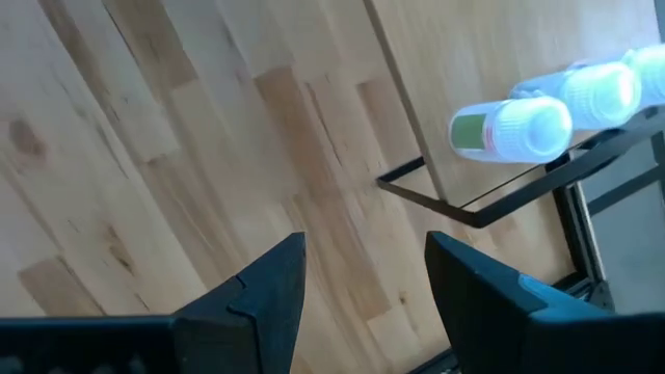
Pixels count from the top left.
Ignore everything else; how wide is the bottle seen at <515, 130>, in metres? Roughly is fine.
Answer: 0.03 m
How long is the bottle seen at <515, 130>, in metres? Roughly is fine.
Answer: 0.07 m
